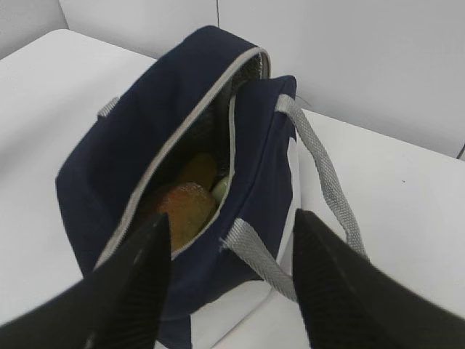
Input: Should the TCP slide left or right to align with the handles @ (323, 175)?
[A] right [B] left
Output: A
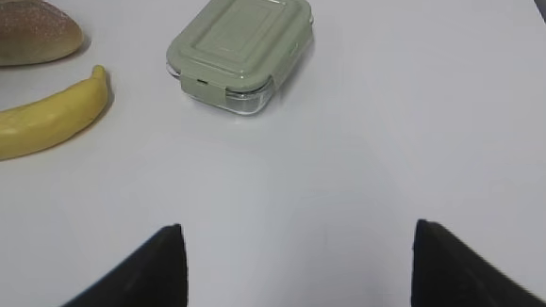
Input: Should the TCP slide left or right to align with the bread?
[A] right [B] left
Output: B
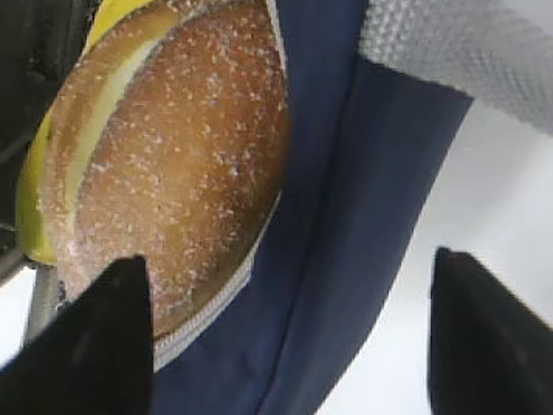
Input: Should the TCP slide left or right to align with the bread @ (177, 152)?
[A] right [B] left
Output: B
